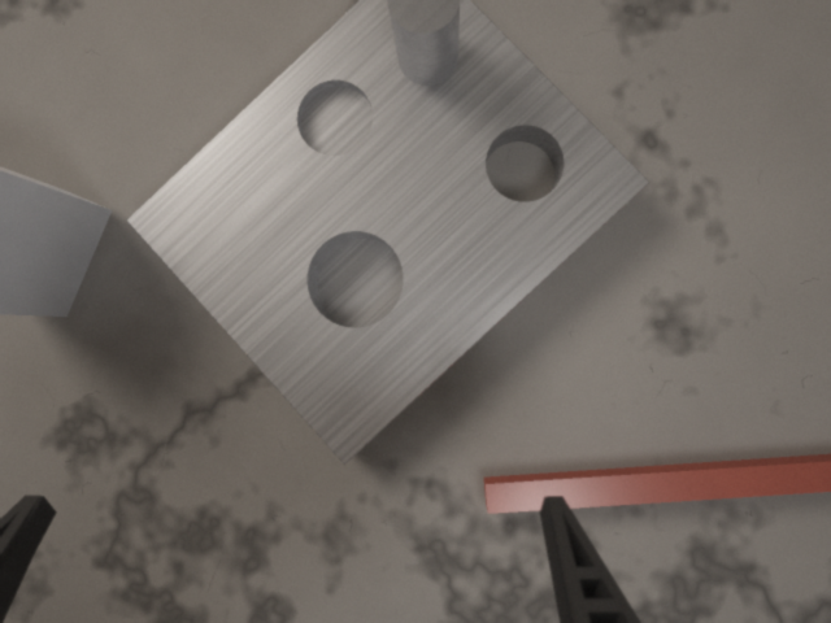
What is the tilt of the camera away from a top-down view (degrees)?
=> 4°.
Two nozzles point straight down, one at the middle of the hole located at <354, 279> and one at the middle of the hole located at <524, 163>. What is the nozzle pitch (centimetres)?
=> 7 centimeters.
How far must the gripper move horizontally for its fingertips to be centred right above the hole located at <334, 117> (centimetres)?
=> 11 centimeters.
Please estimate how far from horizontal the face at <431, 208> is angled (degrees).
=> 0°.
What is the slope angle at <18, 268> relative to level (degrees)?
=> 90°.
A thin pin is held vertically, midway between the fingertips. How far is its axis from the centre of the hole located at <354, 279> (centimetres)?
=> 5 centimeters.
